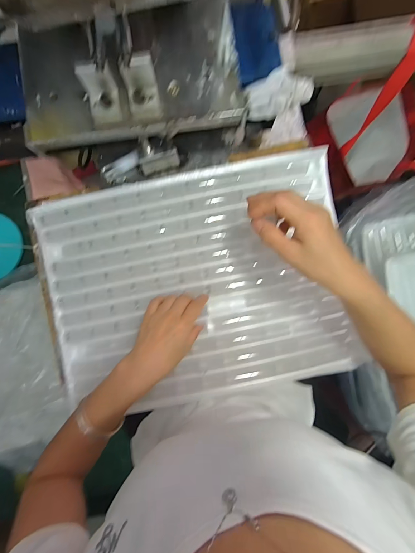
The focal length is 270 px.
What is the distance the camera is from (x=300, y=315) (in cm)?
41.8

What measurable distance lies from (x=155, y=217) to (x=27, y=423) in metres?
0.643

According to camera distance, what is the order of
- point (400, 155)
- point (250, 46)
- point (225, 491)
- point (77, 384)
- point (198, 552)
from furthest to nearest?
point (400, 155)
point (77, 384)
point (250, 46)
point (225, 491)
point (198, 552)

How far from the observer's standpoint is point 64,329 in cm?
41.5

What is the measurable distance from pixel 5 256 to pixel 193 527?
1402 millimetres

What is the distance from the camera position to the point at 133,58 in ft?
0.883

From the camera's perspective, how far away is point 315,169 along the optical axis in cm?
43.7

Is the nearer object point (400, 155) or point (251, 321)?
point (251, 321)

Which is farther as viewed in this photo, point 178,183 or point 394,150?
point 394,150

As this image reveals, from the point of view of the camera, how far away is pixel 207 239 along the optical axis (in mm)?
423

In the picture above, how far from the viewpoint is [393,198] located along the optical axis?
571mm

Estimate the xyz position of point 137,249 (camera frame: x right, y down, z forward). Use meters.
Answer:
(-0.108, -0.041, 0.419)

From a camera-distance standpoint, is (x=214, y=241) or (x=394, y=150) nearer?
(x=214, y=241)

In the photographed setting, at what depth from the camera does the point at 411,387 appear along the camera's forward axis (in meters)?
0.301

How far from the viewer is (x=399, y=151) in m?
0.658

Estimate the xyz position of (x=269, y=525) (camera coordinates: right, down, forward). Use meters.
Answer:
(0.040, 0.161, 0.171)

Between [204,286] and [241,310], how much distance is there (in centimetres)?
6.8

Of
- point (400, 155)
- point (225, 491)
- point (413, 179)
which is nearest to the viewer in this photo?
point (225, 491)

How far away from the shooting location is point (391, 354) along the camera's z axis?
306 millimetres

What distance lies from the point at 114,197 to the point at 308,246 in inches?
11.54

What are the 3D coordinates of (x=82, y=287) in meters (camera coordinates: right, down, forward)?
(-0.193, 0.017, 0.415)

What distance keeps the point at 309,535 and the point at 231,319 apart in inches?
10.80

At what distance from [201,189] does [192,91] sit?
5.05 inches
